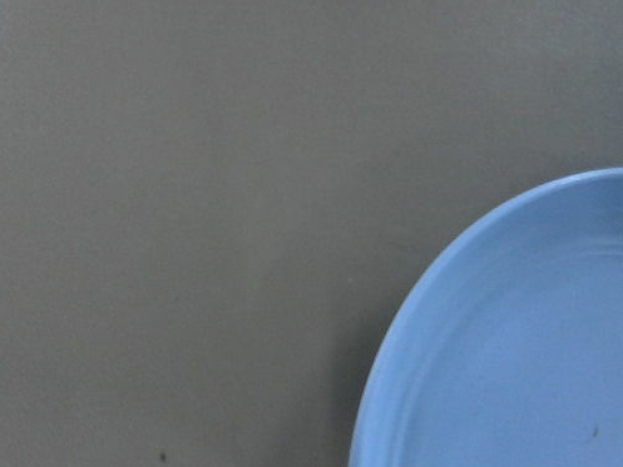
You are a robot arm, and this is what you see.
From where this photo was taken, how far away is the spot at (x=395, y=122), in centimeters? 20.0 cm.
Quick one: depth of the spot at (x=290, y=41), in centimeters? 20.0 cm.
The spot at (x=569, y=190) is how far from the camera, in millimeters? 177 mm.
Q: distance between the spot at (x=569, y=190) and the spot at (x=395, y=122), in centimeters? 6.0 cm.
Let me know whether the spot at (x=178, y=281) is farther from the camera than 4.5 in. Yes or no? Yes.
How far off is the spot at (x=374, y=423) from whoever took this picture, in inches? 6.7 in.
